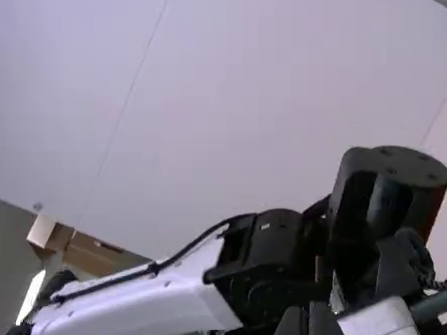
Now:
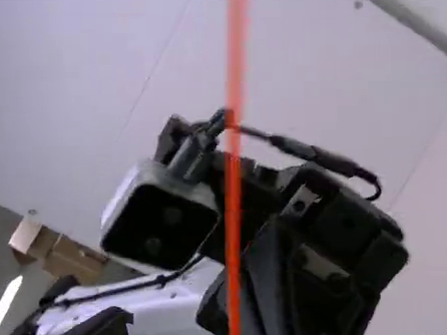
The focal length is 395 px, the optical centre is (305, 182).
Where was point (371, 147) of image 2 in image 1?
[378, 118]
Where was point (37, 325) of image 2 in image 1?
[32, 324]
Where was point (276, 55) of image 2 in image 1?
[272, 27]
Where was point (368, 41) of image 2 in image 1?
[369, 5]
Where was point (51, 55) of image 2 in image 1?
[40, 44]
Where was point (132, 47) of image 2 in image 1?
[122, 29]
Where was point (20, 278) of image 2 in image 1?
[41, 272]
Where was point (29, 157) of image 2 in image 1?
[29, 152]
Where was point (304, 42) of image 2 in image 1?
[301, 11]
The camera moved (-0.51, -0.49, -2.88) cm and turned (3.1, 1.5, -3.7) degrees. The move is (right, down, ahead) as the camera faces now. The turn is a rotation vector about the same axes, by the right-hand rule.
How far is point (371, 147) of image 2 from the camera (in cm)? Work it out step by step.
Match in image 1: (378, 118)
Lens distortion: small
Corrected for the turn = (378, 118) rotated by (-3.1, -1.5, 3.7) degrees = (370, 144)
Parallax in y = 144 - 147 = -3 px, too small to triangulate
Depth: about 88.9 cm
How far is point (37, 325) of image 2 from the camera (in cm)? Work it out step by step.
Match in image 1: (32, 324)
Lens distortion: too large to triangulate
Depth: about 34.4 cm
